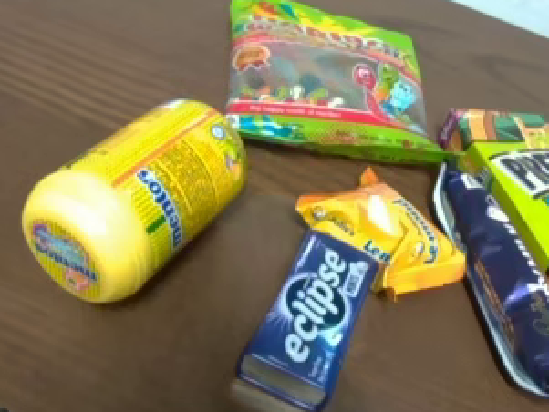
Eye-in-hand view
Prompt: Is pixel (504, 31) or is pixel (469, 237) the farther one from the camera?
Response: That's pixel (504, 31).

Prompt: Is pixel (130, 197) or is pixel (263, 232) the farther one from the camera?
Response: That's pixel (263, 232).

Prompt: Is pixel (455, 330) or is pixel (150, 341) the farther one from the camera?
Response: That's pixel (455, 330).

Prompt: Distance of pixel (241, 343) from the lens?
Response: It's about 25.7 cm away.

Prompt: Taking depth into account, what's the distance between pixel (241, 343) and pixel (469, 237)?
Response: I get 14.0 cm.

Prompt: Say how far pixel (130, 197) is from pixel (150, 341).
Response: They're about 6.4 cm apart.

